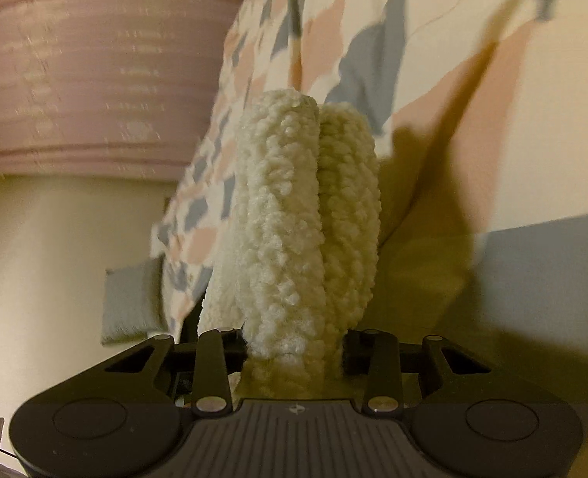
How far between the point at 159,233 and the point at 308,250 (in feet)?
4.669

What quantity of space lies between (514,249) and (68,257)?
6.363 feet

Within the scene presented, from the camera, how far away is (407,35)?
169mm

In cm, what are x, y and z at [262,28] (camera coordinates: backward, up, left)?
(-53.6, 48.3, 7.3)

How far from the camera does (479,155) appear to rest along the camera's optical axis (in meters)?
0.130

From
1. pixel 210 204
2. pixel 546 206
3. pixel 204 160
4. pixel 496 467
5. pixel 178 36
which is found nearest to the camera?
pixel 496 467

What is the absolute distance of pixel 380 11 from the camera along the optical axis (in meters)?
0.195

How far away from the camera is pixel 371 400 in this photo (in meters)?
0.056

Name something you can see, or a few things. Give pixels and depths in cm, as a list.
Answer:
- small grey cushion [130, 301]: 121.7 cm

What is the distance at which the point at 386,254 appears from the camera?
0.198 metres

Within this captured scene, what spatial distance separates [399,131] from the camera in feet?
0.598

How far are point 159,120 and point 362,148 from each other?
183.3cm

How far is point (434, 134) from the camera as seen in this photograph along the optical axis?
0.158m

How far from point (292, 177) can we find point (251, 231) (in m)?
0.024

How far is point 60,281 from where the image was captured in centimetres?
126.9

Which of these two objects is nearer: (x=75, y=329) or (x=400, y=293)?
(x=400, y=293)

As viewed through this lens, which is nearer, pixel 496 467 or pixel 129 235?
pixel 496 467

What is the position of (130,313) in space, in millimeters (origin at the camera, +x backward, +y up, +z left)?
(-1186, -342, 773)
